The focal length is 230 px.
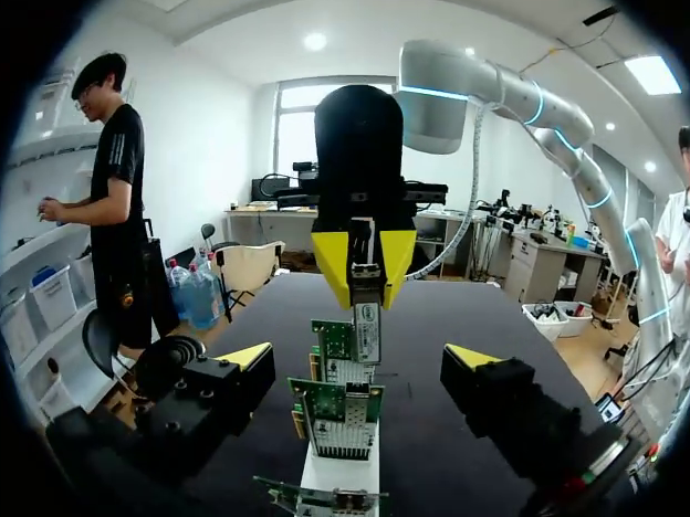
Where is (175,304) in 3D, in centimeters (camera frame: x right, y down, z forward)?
(-136.0, 35.5, 146.9)

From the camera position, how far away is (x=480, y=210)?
7.268 ft

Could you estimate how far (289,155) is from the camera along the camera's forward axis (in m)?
3.015

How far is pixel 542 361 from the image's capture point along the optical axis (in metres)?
0.289

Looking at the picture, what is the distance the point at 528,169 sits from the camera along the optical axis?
219.9 centimetres

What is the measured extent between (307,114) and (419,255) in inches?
96.74

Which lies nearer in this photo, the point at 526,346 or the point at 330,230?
the point at 330,230

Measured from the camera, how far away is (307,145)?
2.932 m

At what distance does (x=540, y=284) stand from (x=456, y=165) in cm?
186.0

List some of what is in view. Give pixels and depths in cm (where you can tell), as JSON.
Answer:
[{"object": "network card", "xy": [337, 340], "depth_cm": 21.4}, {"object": "optical module", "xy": [367, 319]}]

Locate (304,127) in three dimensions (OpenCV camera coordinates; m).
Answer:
(-0.583, -1.832, 2.858)

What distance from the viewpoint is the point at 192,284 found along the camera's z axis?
1439 millimetres

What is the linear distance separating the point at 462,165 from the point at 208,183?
312.8cm

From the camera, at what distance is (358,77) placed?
244.0cm

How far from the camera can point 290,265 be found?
9.720ft

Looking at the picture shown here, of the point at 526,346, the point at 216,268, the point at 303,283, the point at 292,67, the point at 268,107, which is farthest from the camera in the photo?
the point at 268,107

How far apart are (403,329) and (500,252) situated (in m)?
2.116

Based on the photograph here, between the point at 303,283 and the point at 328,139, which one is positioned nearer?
the point at 328,139
